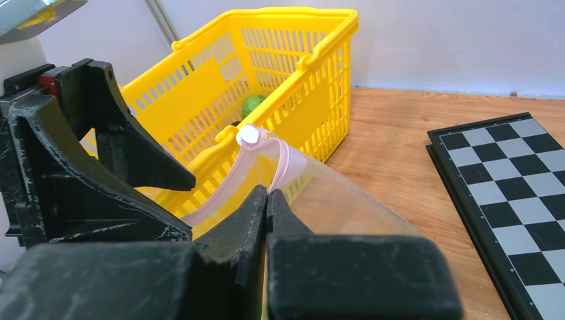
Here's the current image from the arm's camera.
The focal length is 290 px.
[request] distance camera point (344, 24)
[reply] Depth: 16.1 inches.
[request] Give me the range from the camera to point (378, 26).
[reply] The depth is 23.3 inches.
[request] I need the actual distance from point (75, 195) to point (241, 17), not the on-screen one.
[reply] ~20.9 inches
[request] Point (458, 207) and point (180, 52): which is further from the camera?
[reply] Point (180, 52) lies farther out.
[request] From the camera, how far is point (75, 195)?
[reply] 5.9 inches, roughly.
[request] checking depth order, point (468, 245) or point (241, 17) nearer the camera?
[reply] Point (468, 245) is closest.
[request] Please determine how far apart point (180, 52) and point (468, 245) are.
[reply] About 22.7 inches, straight-line.
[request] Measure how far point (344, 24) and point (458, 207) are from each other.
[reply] Roughly 12.5 inches in a straight line.
